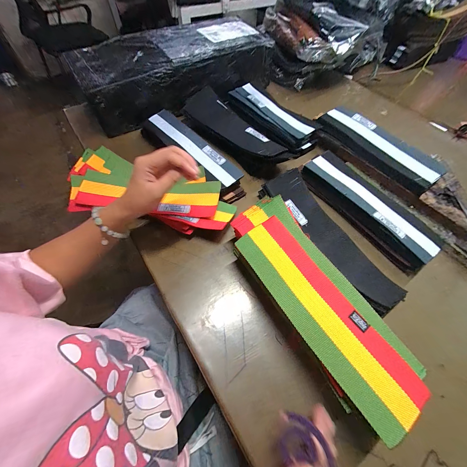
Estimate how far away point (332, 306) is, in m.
0.27
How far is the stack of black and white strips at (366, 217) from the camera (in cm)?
41.8
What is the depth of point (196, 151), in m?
0.47
